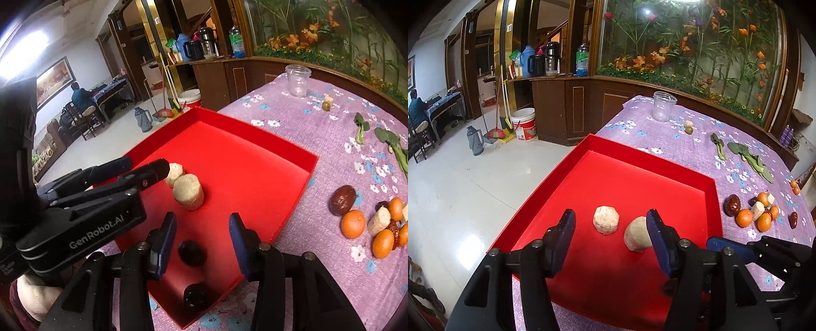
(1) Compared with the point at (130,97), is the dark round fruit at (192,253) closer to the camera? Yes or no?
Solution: yes
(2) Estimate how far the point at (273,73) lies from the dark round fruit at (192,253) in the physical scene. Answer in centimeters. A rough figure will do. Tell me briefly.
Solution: Around 142 centimeters.
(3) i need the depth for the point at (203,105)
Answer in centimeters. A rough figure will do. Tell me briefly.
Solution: Depth: 172 centimeters.
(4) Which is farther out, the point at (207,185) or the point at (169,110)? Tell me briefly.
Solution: The point at (169,110), it's more distant.
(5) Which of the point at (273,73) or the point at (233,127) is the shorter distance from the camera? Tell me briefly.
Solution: Should be the point at (233,127).
